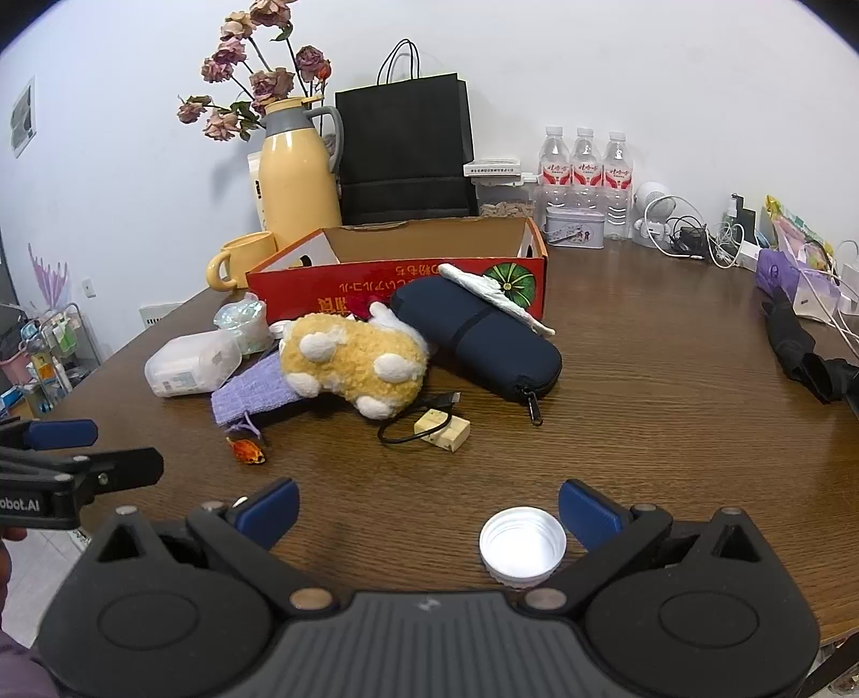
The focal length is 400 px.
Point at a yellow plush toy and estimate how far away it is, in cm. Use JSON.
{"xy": [374, 364], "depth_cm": 25.5}
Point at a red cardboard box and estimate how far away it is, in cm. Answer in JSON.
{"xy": [332, 270], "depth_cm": 39.0}
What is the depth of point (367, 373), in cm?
25.6
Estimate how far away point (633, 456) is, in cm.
23.3
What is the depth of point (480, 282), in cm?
31.6
